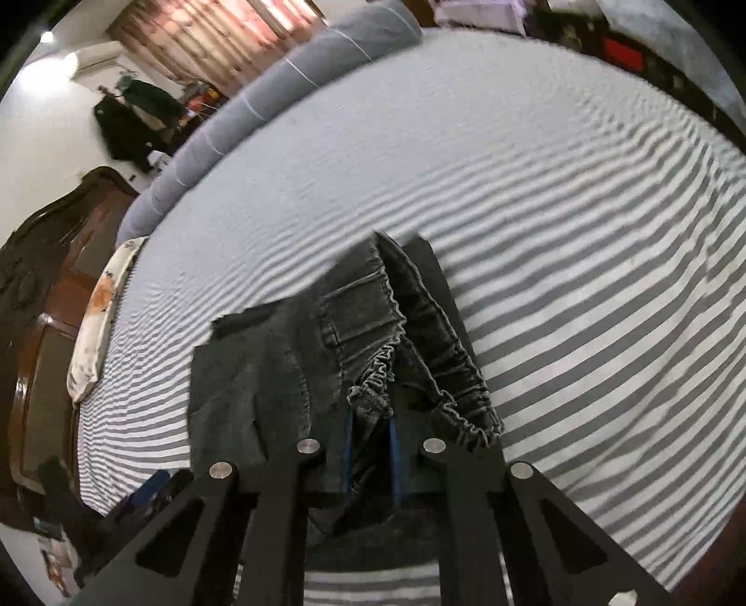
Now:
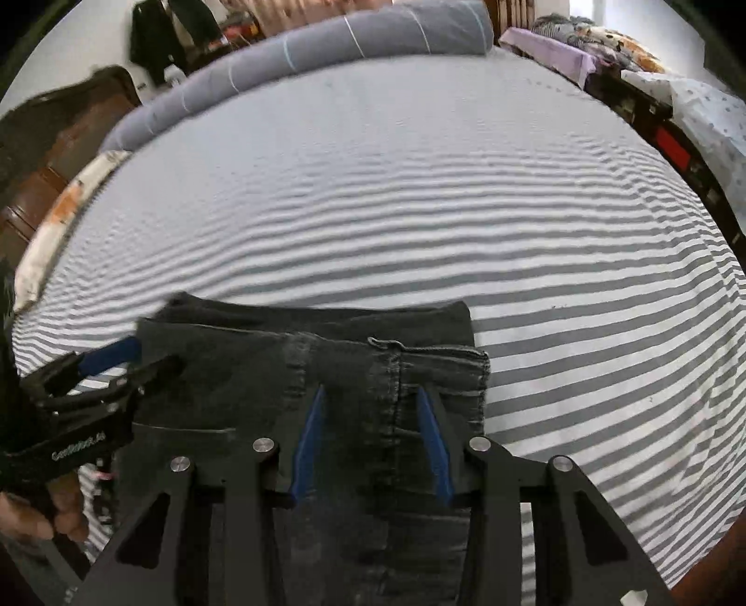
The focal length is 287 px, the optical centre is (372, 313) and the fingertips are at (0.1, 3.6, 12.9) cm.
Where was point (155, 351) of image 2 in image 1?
[211, 371]
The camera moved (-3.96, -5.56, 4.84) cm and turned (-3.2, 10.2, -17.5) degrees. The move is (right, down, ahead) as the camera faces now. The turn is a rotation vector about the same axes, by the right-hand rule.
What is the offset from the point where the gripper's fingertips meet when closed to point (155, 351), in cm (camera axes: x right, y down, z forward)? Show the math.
Same point in image 1: (211, 371)
Lens distortion: too large to triangulate
Depth by eye: about 17.5 cm
Right of the camera: about -16.9 cm
Down from the camera: about 3.0 cm
From the fingertips = (right, down, depth) - fingertips = (-16.9, 3.0, 17.5) - (0.1, 3.6, 12.9) = (-17.0, -0.6, 4.6) cm
Would the fingertips close on that exact spot? no
